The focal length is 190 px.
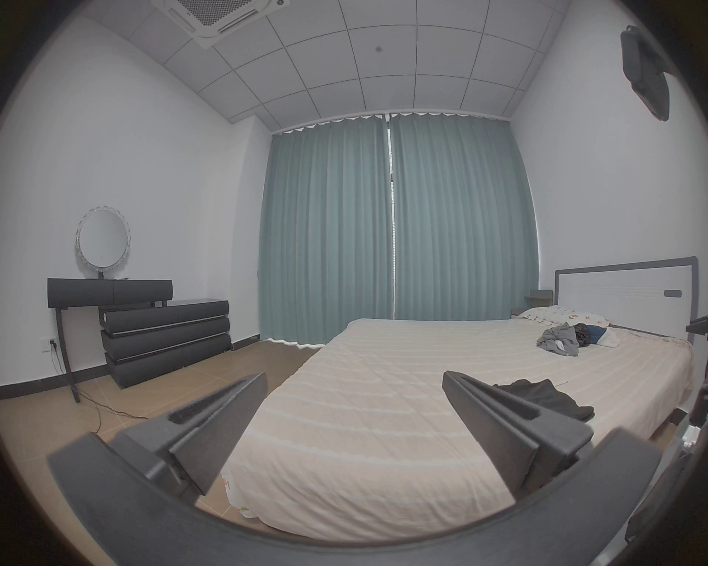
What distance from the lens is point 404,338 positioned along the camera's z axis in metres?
1.075

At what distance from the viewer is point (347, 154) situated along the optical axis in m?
2.019

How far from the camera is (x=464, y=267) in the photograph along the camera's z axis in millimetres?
1786

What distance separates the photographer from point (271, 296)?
7.285 ft

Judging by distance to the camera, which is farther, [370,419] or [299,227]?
[299,227]

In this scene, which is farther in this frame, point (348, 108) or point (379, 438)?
point (348, 108)

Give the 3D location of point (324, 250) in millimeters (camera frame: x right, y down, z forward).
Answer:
(-305, -367, 2075)

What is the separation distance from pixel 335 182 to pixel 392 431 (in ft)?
7.502

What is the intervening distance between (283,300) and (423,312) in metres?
1.585

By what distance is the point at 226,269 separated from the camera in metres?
1.828

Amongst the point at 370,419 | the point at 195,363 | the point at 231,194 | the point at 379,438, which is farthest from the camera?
the point at 231,194

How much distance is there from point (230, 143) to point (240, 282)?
1.841 metres

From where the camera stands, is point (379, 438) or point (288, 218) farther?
point (288, 218)

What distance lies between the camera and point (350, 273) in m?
2.017

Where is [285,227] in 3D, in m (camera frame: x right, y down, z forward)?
(-0.801, -0.674, 2.188)

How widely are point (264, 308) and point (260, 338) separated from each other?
40.3 centimetres

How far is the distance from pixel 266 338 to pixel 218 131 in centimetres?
274.7

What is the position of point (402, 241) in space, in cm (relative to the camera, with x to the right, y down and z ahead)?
(51.8, -43.8, 190.9)

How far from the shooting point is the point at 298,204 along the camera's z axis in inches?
84.87

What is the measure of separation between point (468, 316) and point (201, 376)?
2501 millimetres

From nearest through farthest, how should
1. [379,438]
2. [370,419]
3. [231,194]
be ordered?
[379,438] < [370,419] < [231,194]

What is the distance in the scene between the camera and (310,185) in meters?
2.120

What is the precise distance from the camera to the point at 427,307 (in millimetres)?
1868
